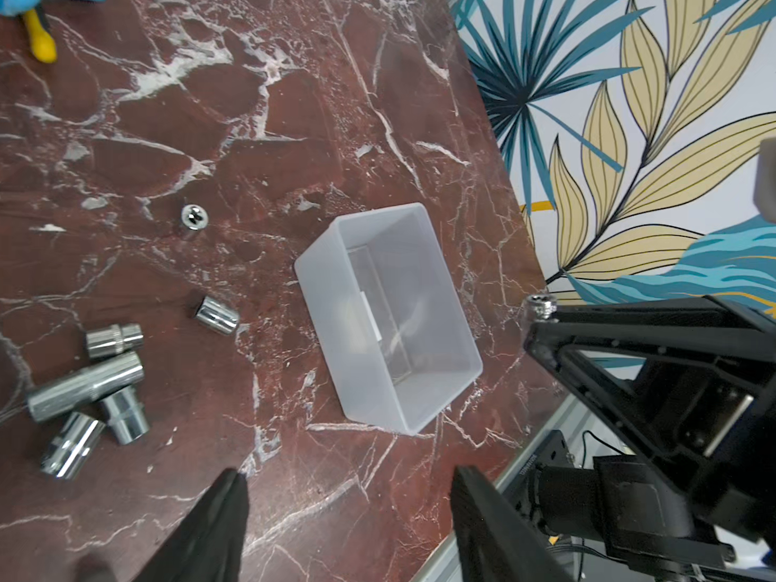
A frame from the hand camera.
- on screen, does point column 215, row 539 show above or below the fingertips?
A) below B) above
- A
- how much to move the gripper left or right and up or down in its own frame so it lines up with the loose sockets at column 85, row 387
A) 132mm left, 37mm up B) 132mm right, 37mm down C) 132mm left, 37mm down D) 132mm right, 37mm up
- C
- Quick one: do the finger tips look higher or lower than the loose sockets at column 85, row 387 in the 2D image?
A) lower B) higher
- A
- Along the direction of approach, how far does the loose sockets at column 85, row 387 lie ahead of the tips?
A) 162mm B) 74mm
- B
